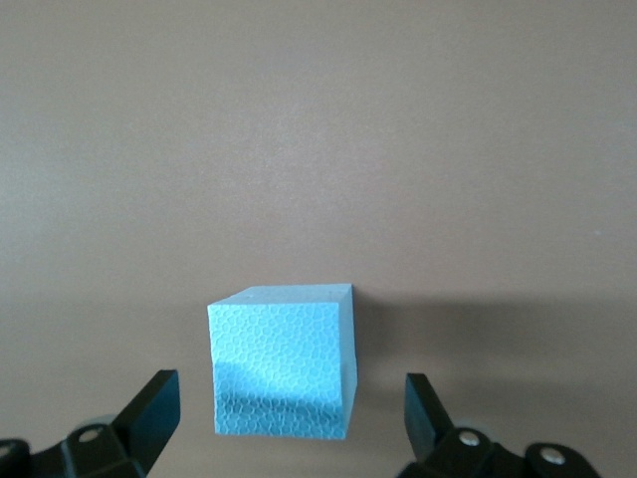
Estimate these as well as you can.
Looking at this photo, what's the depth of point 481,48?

0.21m.

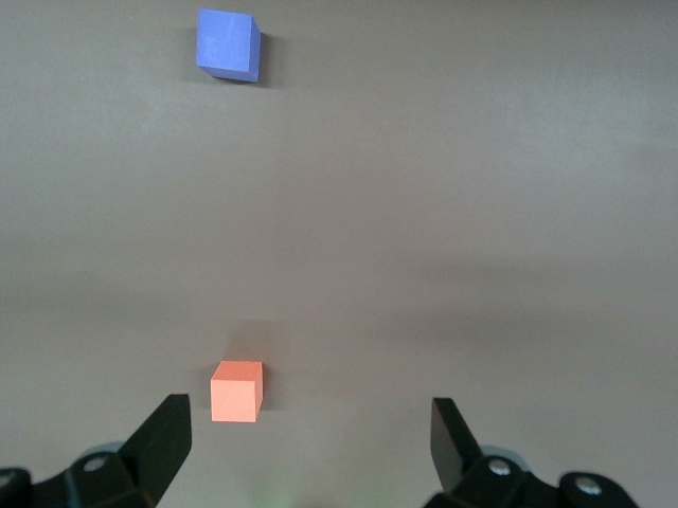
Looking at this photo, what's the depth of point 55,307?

0.58m.

